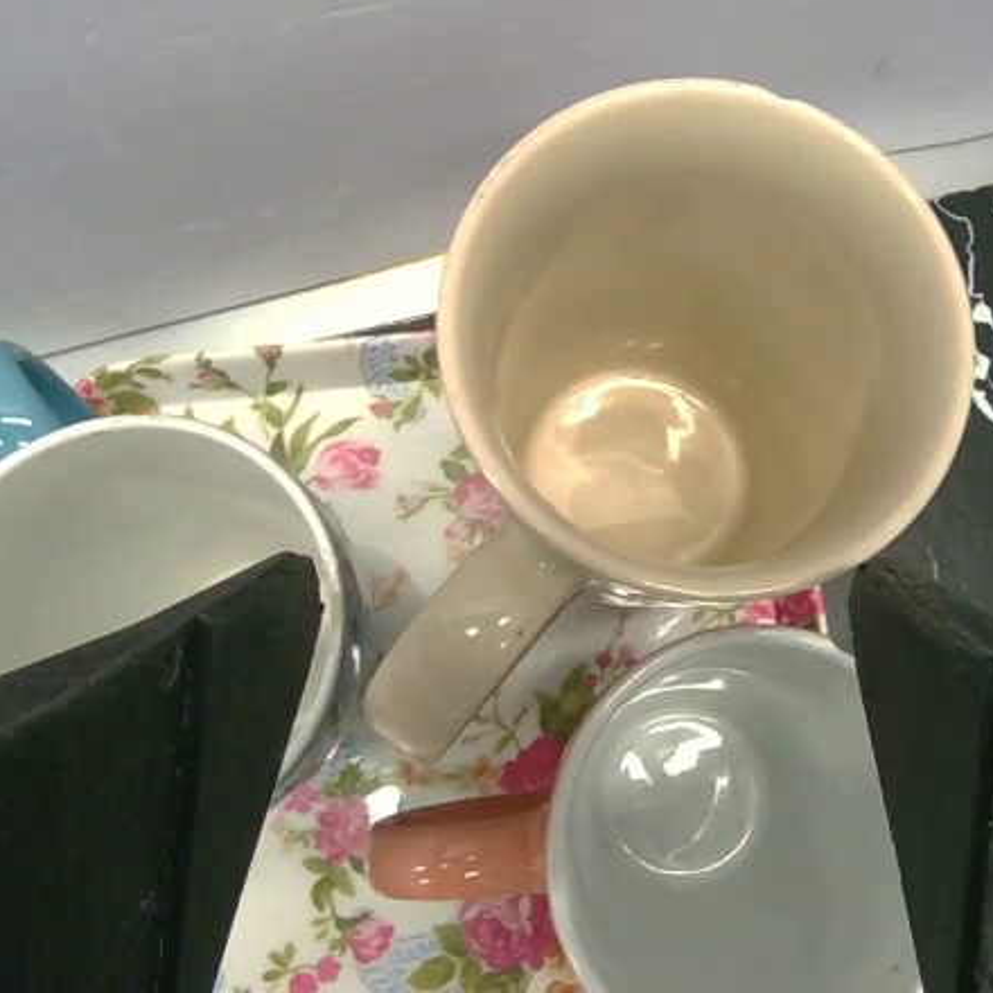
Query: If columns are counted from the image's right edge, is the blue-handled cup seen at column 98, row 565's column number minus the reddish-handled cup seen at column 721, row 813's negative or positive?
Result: Positive.
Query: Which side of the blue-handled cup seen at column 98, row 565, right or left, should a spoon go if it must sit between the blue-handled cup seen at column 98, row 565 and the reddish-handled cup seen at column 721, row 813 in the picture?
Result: Right.
